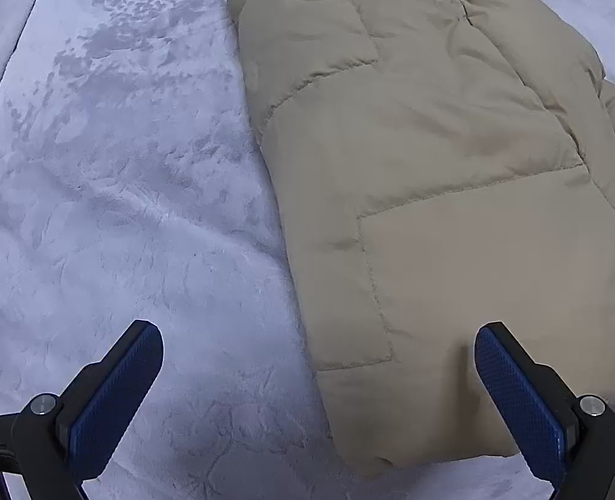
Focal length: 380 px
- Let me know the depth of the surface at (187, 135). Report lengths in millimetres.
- 241mm from the camera.
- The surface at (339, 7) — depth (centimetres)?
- Its depth is about 19.3cm.
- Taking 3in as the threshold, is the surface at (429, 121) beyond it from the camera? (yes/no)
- Yes.
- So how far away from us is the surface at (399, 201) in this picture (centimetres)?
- Approximately 16.3cm.
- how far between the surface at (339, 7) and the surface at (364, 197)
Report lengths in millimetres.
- About 124mm apart.
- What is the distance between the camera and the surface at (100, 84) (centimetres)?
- 25.3cm from the camera.
